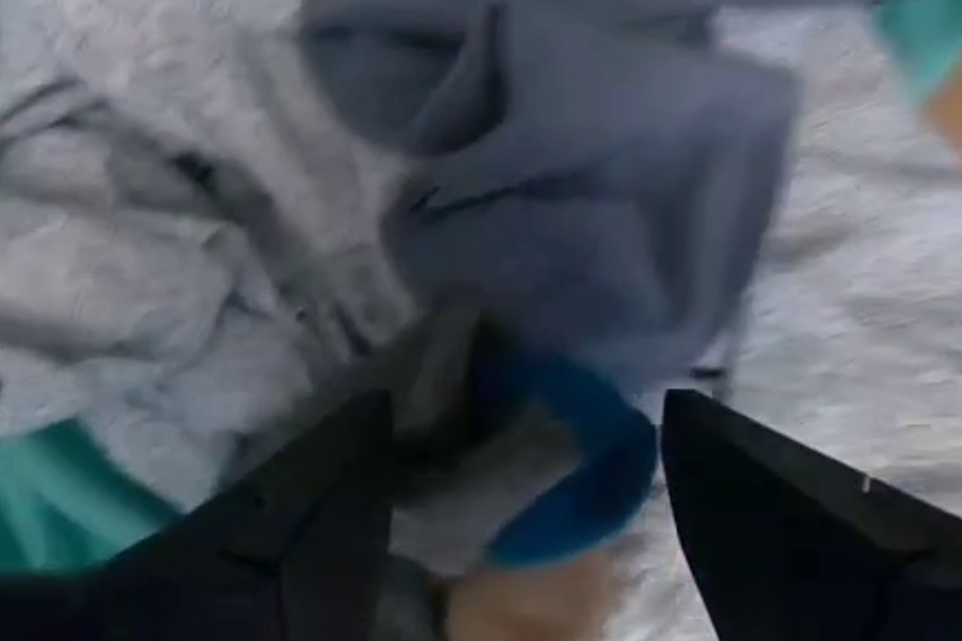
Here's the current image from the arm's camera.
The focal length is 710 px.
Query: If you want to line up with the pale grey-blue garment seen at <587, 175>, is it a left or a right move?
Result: Pretty sure it's right.
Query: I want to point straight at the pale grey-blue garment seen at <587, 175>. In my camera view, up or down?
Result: The gripper should go up.
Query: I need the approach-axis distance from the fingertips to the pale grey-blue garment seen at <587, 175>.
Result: About 3.5 centimetres.
